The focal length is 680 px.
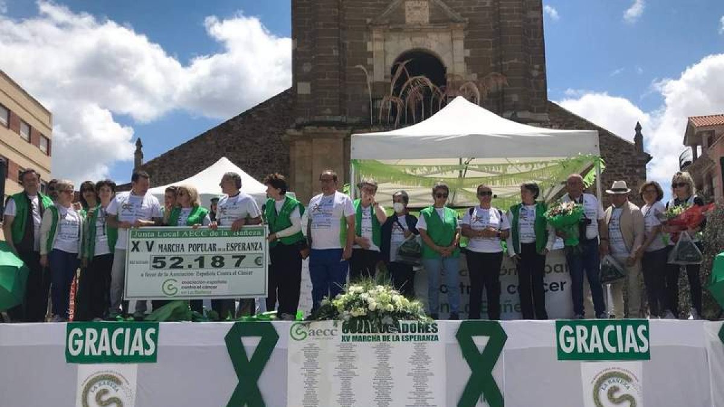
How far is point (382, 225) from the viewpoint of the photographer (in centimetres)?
839

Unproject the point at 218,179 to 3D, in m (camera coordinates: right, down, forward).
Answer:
(-3.19, -0.52, 15.07)

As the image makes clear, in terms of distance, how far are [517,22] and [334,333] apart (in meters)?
16.2

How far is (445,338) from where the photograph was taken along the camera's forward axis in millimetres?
6105

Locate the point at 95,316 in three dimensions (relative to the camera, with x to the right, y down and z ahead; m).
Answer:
(-3.03, 1.28, 7.71)

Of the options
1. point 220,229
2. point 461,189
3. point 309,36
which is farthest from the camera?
point 309,36

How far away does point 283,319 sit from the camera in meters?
7.31

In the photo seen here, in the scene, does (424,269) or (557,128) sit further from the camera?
(557,128)

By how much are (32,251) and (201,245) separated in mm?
2268

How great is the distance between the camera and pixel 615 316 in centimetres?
812

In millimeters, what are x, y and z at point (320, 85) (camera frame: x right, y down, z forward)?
(-1236, -3486, 19969)

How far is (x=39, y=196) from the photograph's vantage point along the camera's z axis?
8.16 m

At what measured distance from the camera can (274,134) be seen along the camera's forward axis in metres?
22.5

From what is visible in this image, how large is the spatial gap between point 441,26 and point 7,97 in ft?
109

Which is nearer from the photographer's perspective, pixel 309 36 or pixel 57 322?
pixel 57 322

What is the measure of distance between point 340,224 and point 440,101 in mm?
12002

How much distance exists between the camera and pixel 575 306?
7.88 meters

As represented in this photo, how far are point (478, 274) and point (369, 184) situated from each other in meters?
1.71

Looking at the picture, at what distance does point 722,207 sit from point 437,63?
14051 mm

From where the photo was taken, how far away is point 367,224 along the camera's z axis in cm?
827

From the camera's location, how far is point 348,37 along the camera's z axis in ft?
67.1

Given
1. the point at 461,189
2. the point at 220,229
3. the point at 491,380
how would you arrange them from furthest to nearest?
the point at 461,189
the point at 220,229
the point at 491,380
